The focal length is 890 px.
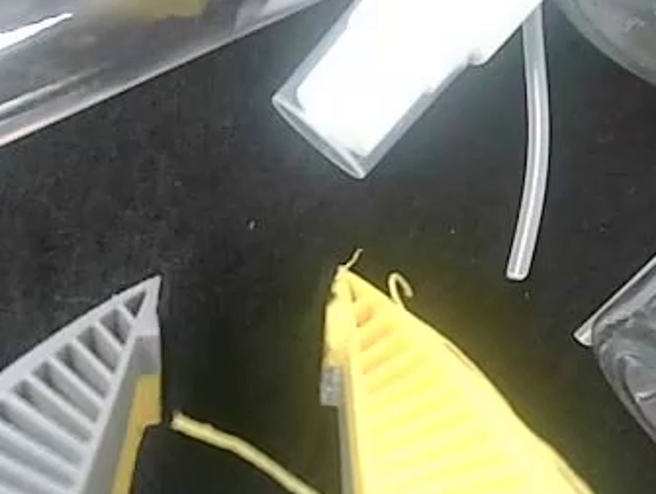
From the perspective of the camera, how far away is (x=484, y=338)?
0.15 meters

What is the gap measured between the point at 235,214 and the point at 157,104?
0.075 feet

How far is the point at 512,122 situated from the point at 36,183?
0.08 metres

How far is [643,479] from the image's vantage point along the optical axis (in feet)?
0.52

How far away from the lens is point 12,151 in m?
0.14

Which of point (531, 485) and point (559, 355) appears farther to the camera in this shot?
point (559, 355)

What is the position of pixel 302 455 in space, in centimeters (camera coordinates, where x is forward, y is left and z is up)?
(15.2, 0.4, -3.5)

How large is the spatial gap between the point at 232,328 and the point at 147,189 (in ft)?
0.09

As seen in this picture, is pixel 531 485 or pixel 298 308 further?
pixel 298 308

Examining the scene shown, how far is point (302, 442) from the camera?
0.15m

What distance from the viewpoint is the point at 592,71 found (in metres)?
0.16

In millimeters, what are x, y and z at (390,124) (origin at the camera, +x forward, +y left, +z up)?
(135, -10, 19)

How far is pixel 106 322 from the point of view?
13.9cm

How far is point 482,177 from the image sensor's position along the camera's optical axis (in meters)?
0.15

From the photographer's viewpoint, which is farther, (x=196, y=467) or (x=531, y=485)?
(x=196, y=467)

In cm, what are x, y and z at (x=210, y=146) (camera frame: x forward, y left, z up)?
(14.9, 2.0, 1.7)

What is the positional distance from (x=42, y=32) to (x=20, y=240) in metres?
0.04

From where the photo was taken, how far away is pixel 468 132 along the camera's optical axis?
6.05 inches

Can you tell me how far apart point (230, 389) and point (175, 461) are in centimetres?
1.5

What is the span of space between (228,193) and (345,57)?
0.03 meters

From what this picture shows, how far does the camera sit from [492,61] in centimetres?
15.4
